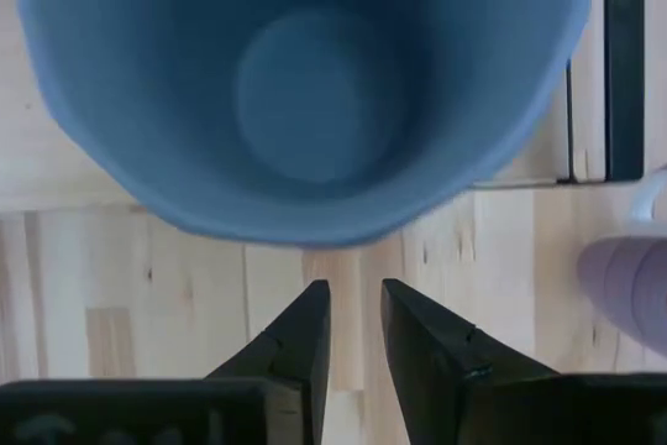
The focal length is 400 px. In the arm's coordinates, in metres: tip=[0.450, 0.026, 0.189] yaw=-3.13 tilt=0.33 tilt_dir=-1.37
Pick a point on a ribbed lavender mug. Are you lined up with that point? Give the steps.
Ribbed lavender mug: pixel (645, 266)
Where the gripper would land: (346, 240)
Error right in the picture ≈ 0.164 m
Error up in the picture ≈ -0.007 m
Picture right, in the arm's axes = (cos(yaw), sin(yaw)) = (cos(-3.13), sin(-3.13)) = (-1.000, -0.012)
Picture up, in the arm's axes = (-sin(yaw), cos(yaw)) = (0.012, -1.000)
Move = error right · picture right + error up · picture up = 0.164 · (-1.000, -0.012) + (-0.007) · (0.012, -1.000) = (-0.164, 0.005) m
Target = tip + move = (0.450, 0.026) + (-0.164, 0.005) = (0.286, 0.031) m
Length of the move = √((-0.164)² + 0.005²) = 0.164 m
Lined up (within 0.02 m)? 0.164 ≥ 0.02, so no
